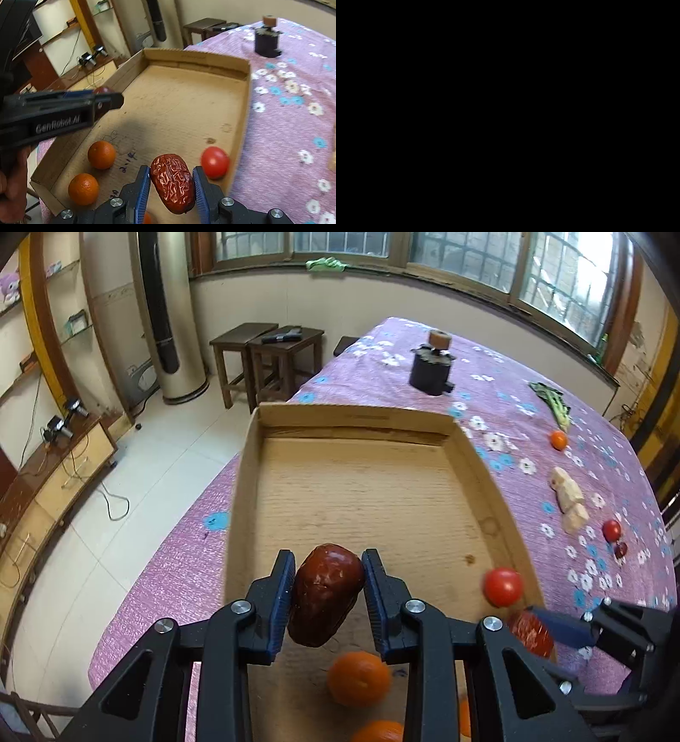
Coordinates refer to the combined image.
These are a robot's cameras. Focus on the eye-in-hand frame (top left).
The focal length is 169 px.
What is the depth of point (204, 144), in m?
0.19
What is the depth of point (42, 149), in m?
0.25
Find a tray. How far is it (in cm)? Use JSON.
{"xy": [193, 58], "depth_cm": 27.2}
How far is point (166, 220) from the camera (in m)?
0.14
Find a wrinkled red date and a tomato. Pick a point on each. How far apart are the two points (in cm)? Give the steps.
Wrinkled red date: pixel (172, 184), depth ≈ 10.3 cm
Tomato: pixel (215, 162), depth ≈ 15.0 cm
Offset across the image ≈ 4.0 cm
Depth offset = 15.0 − 10.3 = 4.7 cm
Total distance = √(offset across the image² + depth offset²) = √(4.0² + 4.7²) = 6.2 cm
